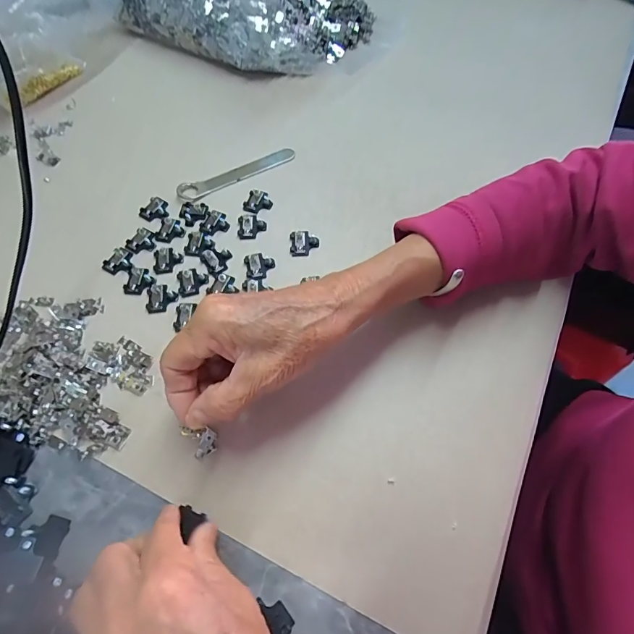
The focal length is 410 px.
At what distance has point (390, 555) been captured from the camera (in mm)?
241

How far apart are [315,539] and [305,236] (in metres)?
0.227

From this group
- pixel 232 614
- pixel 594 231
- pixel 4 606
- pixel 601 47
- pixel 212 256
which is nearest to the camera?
pixel 232 614

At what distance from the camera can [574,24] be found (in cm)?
57.1

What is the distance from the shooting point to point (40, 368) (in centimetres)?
29.7

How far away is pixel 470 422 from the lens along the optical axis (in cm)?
27.9

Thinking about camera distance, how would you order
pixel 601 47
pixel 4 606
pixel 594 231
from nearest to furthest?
1. pixel 4 606
2. pixel 594 231
3. pixel 601 47

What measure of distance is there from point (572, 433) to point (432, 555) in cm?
23.2

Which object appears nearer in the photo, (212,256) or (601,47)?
(212,256)

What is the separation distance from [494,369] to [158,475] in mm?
247

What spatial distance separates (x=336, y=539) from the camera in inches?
9.62

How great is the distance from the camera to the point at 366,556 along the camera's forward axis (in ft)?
0.788

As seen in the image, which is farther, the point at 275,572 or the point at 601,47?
the point at 601,47

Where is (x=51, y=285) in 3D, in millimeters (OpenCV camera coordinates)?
(-220, -26, 336)

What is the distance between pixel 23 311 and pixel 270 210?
8.53 inches

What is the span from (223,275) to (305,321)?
0.444 ft

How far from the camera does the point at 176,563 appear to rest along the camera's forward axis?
0.184 m

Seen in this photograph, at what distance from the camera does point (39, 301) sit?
329 mm

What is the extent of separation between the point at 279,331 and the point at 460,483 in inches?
6.11

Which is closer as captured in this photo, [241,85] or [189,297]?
[189,297]

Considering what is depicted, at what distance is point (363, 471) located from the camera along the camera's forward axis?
261 millimetres

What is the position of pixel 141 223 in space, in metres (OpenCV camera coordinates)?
(-0.157, -0.084, 0.363)

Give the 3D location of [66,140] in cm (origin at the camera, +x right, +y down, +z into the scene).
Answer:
(-25.8, -18.1, 41.7)
